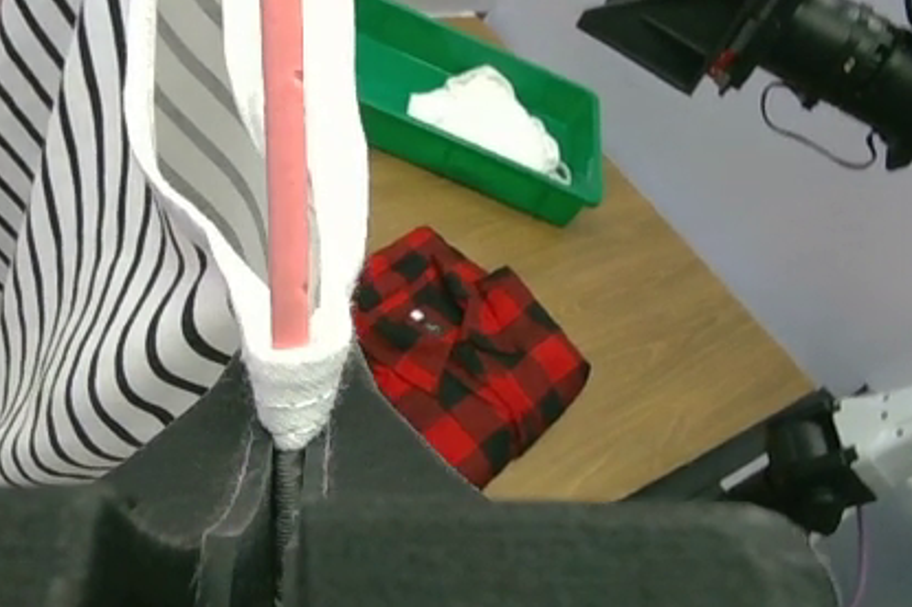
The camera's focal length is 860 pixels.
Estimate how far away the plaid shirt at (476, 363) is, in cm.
80.7
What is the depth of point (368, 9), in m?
1.133
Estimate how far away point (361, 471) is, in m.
0.082
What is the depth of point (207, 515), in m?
0.069
